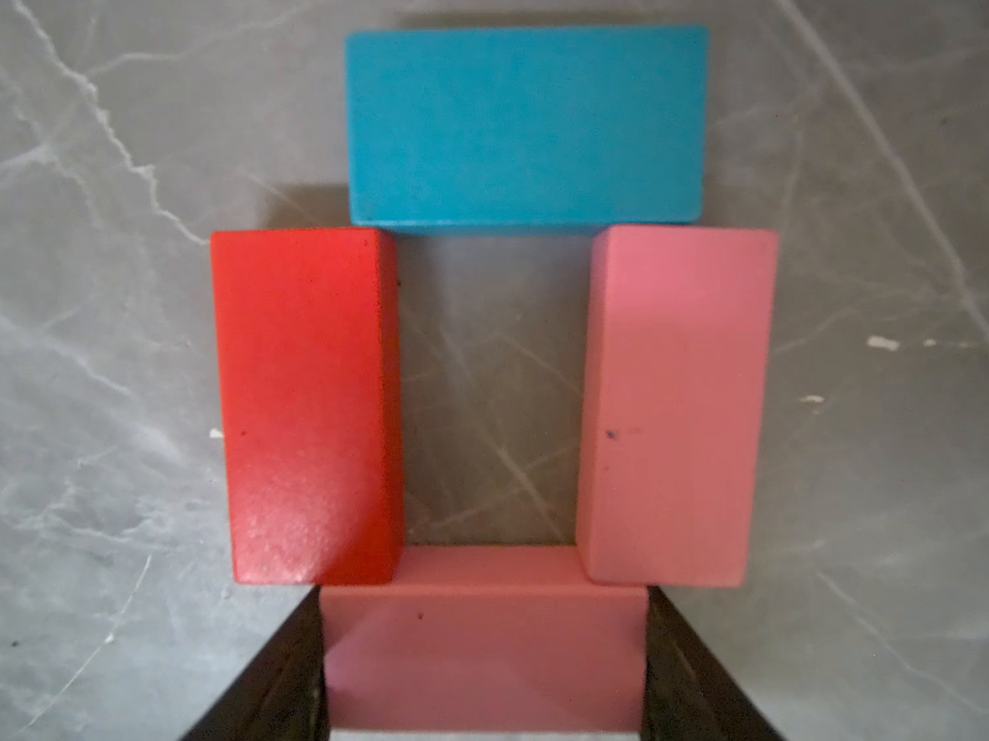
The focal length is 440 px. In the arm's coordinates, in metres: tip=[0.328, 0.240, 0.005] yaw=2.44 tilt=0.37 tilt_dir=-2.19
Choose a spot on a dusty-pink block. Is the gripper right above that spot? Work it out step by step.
Dusty-pink block: at (480, 642)
Spot straight below the gripper: (479, 602)
Offset right in the image ~ 0.001 m
Offset up in the image ~ 0.002 m
Image right, in the arm's axes = (cos(yaw), sin(yaw)) = (cos(2.44), sin(2.44)) = (-0.764, 0.645)
Image up, in the arm's axes = (-sin(yaw), cos(yaw)) = (-0.645, -0.764)
Move = offset right * image right + offset up * image up = 0.001 * (-0.764, 0.645) + 0.002 * (-0.645, -0.764) = (-0.002, -0.001) m
Goal = tip + move = (0.328, 0.240) + (-0.002, -0.001) = (0.326, 0.239) m
Distance to move = sqrt((-0.002)**2 + (-0.001)**2) = 0.002 m
Lined up (within 0.02 m)? 0.002 < 0.02, so yes
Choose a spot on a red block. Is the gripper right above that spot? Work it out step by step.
Red block: at (308, 404)
Spot straight below the gripper: (479, 602)
Offset right in the image ~ -0.030 m
Offset up in the image ~ 0.043 m
Image right, in the arm's axes = (cos(yaw), sin(yaw)) = (cos(2.44), sin(2.44)) = (-0.764, 0.645)
Image up, in the arm's axes = (-sin(yaw), cos(yaw)) = (-0.645, -0.764)
Move = offset right * image right + offset up * image up = -0.030 * (-0.764, 0.645) + 0.043 * (-0.645, -0.764) = (-0.005, -0.052) m
Goal = tip + move = (0.328, 0.240) + (-0.005, -0.052) = (0.323, 0.188) m
Distance to move = sqrt((-0.005)**2 + (-0.052)**2) = 0.052 m
Lined up (within 0.02 m)? 0.052 >= 0.02, so no
